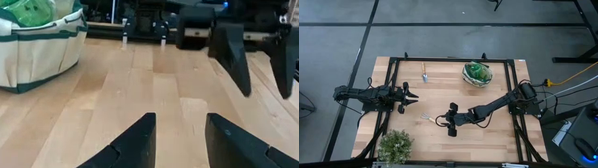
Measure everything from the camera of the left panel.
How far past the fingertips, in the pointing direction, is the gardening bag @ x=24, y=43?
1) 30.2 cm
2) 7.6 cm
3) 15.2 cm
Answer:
1
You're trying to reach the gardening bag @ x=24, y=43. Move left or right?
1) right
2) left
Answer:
2
